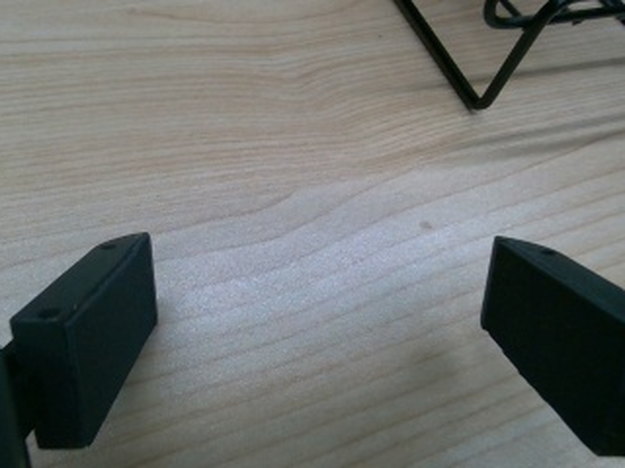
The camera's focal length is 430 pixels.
**Question:** Which one is more distant from the lens: point (x=401, y=104) or point (x=155, y=162)?
**Answer:** Point (x=401, y=104).

**Question:** What's the camera depth reading for point (x=618, y=231)? Use inches.
**Answer:** 5.7 inches.

**Question:** Estimate how far from the lens point (x=389, y=289) is. Use inches.
**Answer:** 4.7 inches.

**Question:** How far does point (x=428, y=32) lie from the point of view of this shot? Use inches.
**Answer:** 6.8 inches.

**Question:** Give the depth of point (x=338, y=381) relative to the camera. Use inches.
**Answer:** 4.1 inches.

**Question:** dist point (x=338, y=381) to point (x=428, y=32)? Use inches.
**Answer:** 5.6 inches.

